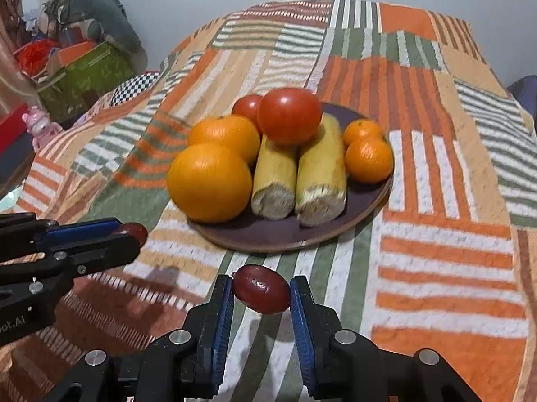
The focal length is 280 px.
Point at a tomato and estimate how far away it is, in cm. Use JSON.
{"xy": [290, 113], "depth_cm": 18.9}
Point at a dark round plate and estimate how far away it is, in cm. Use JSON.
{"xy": [248, 233], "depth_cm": 20.8}
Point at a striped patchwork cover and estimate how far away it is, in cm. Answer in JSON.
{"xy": [475, 265], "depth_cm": 15.1}
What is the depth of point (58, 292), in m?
0.093
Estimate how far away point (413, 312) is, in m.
0.138
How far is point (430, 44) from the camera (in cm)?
35.7
